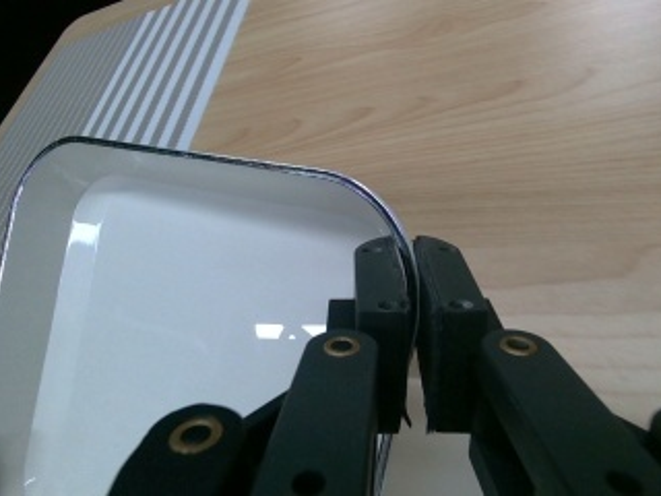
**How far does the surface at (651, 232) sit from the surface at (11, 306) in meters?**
0.236

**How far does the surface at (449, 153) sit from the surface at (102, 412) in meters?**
0.186

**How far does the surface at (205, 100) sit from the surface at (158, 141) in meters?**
0.048

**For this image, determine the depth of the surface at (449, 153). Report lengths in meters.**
0.221

